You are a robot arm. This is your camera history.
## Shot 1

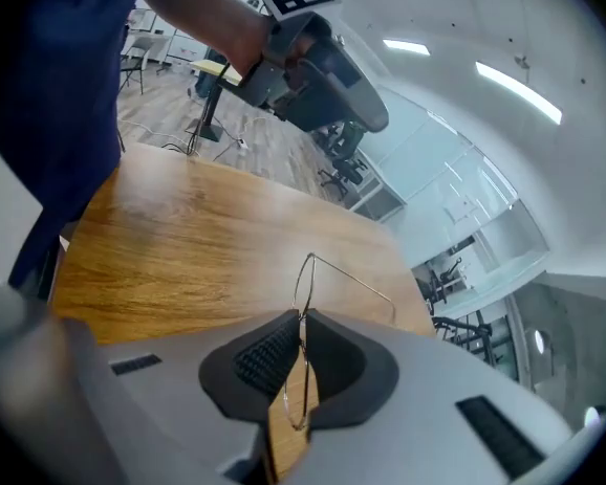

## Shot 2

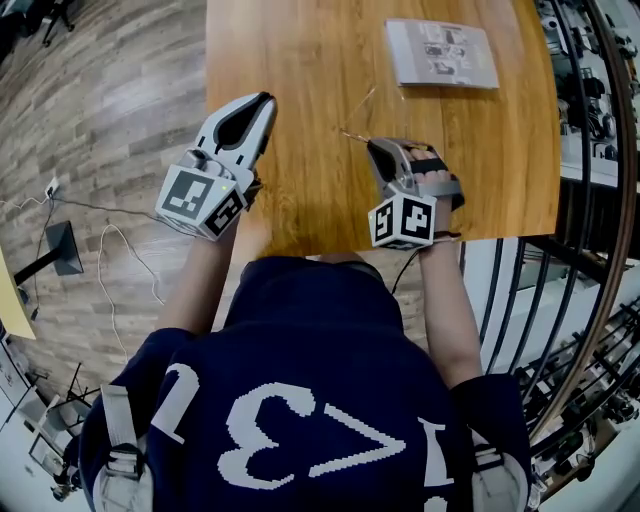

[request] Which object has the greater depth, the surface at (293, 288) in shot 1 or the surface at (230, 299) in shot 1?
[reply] the surface at (293, 288) in shot 1
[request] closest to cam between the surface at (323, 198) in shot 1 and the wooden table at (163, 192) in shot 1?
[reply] the wooden table at (163, 192) in shot 1
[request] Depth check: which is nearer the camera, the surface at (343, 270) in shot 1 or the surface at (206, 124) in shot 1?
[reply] the surface at (343, 270) in shot 1
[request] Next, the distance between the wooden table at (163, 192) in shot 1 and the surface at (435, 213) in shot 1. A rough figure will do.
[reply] 127 inches
